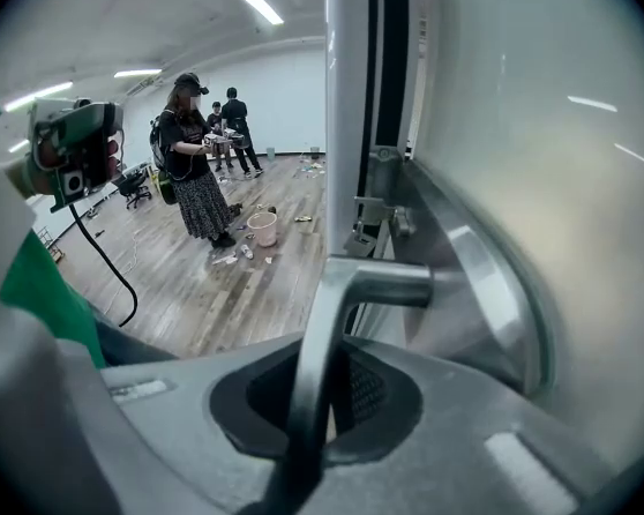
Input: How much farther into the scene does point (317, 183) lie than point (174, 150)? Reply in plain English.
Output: Around 149 cm, I think.
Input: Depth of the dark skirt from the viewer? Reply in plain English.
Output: It's about 132 cm away.
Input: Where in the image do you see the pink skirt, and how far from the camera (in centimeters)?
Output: I don't see the pink skirt anywhere in the frame.
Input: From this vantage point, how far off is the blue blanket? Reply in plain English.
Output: I don't see the blue blanket anywhere in the frame.
